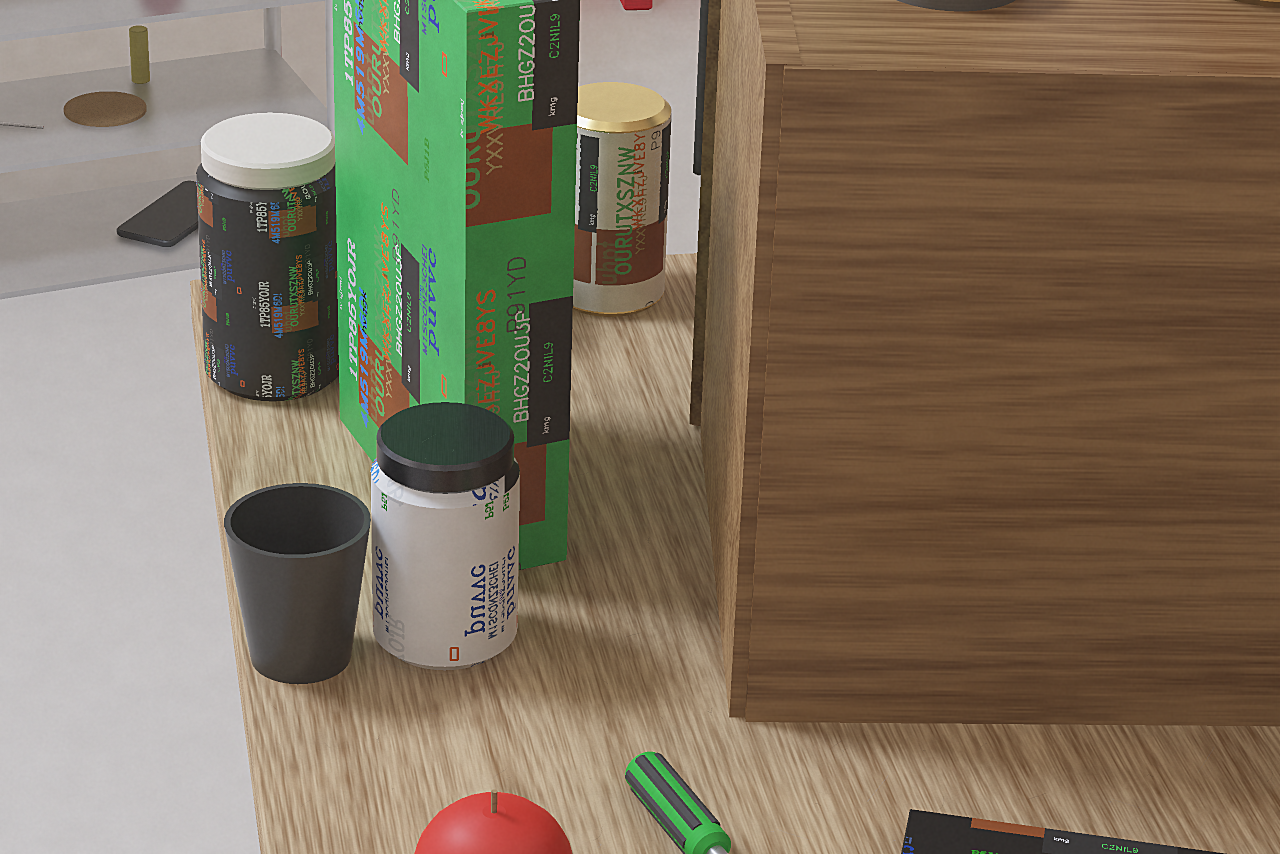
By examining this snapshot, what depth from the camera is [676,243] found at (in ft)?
11.62

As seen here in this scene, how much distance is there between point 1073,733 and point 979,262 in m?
0.25

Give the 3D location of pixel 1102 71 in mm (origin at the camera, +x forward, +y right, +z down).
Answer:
(1254, 191, -147)

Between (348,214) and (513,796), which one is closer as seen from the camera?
(513,796)

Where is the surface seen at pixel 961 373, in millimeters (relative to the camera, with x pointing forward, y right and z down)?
(1317, 139, -23)

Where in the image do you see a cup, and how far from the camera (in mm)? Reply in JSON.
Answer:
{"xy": [298, 577], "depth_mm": 1379}

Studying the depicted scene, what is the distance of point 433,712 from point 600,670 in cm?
8.6

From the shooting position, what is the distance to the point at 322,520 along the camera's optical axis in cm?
143.3

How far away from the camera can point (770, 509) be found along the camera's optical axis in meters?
1.35

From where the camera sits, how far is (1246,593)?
1377 mm

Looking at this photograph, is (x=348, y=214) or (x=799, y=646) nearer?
(x=799, y=646)

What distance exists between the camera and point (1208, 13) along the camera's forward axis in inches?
51.78

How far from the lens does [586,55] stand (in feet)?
13.24

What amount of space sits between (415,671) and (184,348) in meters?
1.90

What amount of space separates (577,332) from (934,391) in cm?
45.0

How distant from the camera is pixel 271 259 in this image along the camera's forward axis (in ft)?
5.27

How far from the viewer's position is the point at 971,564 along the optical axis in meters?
1.36

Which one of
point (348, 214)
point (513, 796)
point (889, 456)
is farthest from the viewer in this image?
point (348, 214)
